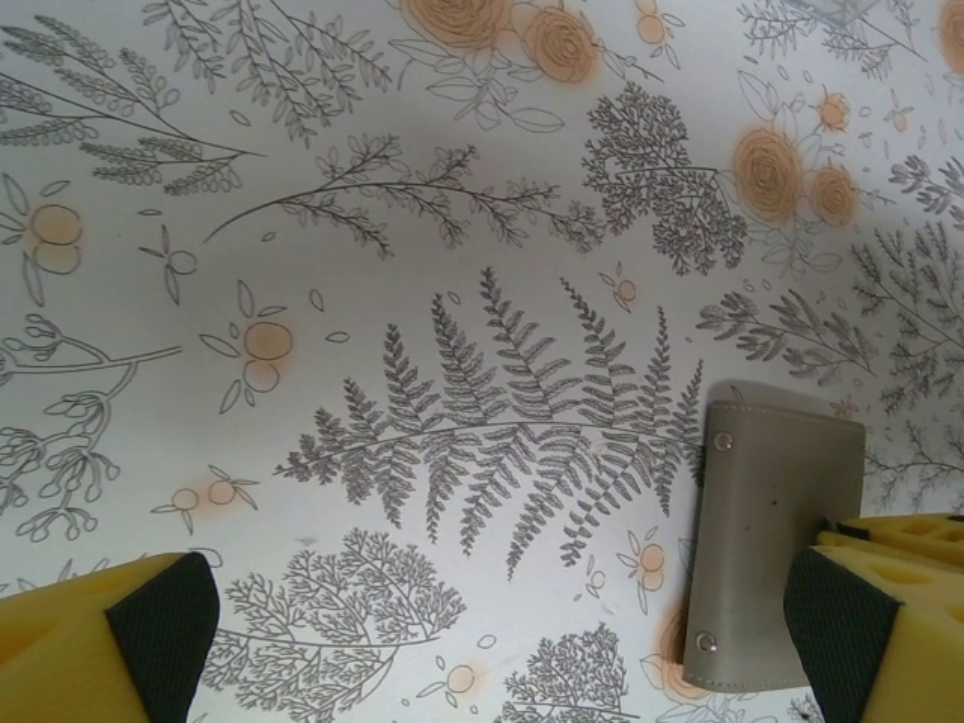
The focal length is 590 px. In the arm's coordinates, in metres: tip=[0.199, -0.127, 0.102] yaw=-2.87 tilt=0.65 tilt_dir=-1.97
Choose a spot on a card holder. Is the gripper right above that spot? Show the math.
Card holder: pixel (767, 558)
Spot straight below the gripper: (366, 490)
Gap right in the picture ≈ 0.144 m
Gap up in the picture ≈ -0.034 m
Picture right, in the arm's axes = (cos(yaw), sin(yaw)) = (cos(-2.87), sin(-2.87)) = (-0.963, -0.268)
Picture up, in the arm's axes = (-sin(yaw), cos(yaw)) = (0.268, -0.963)
Move = gap right · picture right + gap up · picture up = 0.144 · (-0.963, -0.268) + (-0.034) · (0.268, -0.963) = (-0.148, -0.006) m
Goal = tip + move = (0.199, -0.127) + (-0.148, -0.006) = (0.051, -0.133) m
Length of the move = √((-0.148)² + (-0.006)²) = 0.148 m
Lined up (within 0.02 m)? 0.148 ≥ 0.02, so no
